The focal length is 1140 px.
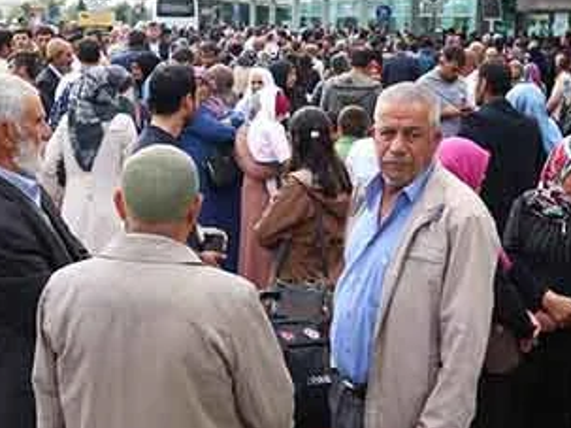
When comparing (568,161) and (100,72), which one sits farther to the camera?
(100,72)

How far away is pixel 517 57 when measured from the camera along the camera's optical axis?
16017mm

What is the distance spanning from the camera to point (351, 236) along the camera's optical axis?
376 centimetres

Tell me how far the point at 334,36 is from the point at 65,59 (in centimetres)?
1437

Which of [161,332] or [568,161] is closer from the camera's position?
[161,332]

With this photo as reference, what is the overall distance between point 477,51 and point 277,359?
376 inches

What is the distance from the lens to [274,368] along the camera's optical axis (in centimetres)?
282

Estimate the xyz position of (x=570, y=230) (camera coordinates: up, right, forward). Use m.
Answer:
(-0.07, 1.15, 4.60)

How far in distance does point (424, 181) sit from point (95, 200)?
149 inches

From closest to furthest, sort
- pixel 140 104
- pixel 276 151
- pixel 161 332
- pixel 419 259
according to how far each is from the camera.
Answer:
pixel 161 332 < pixel 419 259 < pixel 276 151 < pixel 140 104

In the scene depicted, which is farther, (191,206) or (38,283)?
(38,283)

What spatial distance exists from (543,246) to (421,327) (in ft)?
4.69

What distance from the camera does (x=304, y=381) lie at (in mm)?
4022

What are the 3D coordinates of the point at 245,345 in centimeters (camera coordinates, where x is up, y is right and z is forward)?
(-31, -9, 273)

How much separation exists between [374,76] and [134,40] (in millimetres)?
3770

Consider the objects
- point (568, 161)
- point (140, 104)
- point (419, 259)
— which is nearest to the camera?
point (419, 259)

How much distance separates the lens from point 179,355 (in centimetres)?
267

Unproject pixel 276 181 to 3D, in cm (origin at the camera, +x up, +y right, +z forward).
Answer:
(18, -5, 652)

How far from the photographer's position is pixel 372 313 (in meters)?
3.50

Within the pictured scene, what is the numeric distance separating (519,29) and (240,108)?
25608 mm

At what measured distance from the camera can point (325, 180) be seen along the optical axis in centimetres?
512

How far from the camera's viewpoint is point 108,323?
106 inches

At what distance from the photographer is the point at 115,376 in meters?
2.71
